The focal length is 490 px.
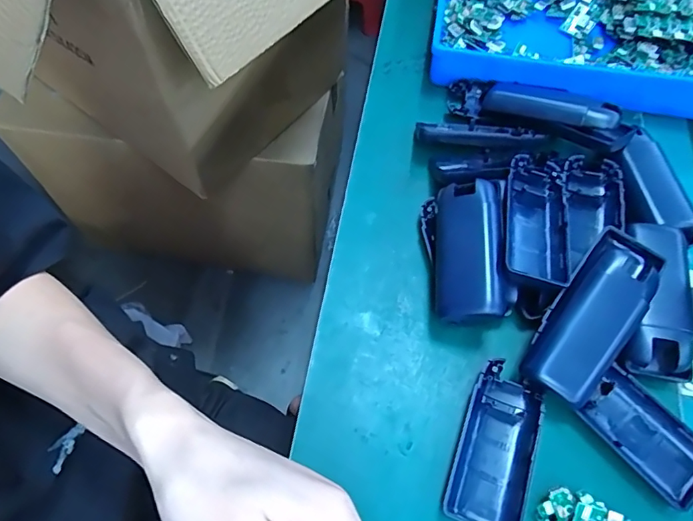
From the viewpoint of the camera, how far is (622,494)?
30.2 cm

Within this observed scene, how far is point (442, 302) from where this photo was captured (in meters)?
0.331

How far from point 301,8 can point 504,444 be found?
484 mm

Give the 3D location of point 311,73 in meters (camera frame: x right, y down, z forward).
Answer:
(-0.063, -0.328, 0.866)

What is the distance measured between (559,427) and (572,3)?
1.360 feet

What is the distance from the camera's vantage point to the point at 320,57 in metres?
0.882

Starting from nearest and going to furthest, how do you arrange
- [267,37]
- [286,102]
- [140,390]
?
[140,390] < [267,37] < [286,102]

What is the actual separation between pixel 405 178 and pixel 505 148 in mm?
86

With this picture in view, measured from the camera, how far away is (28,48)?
17.01 inches

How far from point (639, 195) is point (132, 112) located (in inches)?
24.33

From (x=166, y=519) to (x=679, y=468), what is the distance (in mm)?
302

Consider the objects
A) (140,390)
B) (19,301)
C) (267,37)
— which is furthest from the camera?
(267,37)

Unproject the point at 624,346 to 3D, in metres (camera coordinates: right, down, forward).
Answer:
(0.184, 0.057, 0.326)

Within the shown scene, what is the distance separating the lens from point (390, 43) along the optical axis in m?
0.504

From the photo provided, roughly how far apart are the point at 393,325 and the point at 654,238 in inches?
7.63

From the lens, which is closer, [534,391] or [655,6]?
[534,391]

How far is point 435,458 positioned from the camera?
0.308 m

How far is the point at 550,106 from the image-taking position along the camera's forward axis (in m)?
0.403

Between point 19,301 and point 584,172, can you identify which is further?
point 584,172

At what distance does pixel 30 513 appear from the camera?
0.321m

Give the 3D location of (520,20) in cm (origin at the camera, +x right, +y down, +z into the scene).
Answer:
(17.3, -23.9, 50.0)

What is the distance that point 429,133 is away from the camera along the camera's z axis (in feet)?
1.335

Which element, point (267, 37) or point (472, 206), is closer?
point (472, 206)
